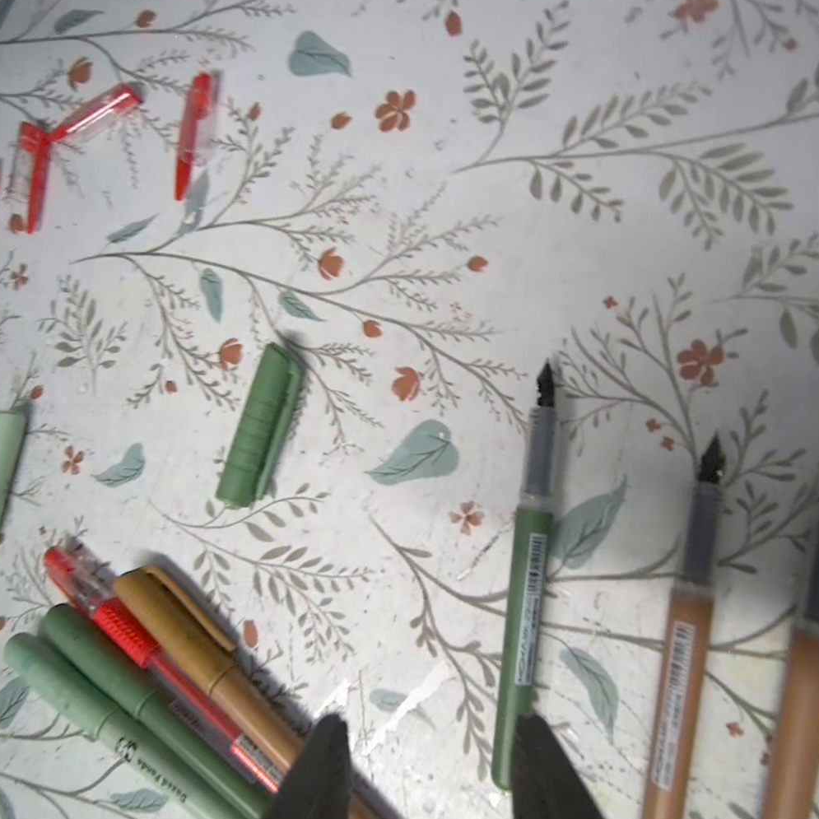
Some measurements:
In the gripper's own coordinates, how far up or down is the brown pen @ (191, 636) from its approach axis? It's 65 millimetres down.
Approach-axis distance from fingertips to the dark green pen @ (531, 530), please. It's 80 millimetres.
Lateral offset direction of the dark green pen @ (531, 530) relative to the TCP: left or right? Right, I think.
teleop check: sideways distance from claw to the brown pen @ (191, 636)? Maybe 92 millimetres left.
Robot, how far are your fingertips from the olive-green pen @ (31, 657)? About 209 millimetres.
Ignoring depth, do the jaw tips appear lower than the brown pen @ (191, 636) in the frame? Yes.
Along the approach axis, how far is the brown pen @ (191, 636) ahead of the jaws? The brown pen @ (191, 636) is 88 millimetres ahead.
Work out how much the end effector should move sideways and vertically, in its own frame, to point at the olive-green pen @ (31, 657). Go 164 millimetres left and 86 millimetres down.
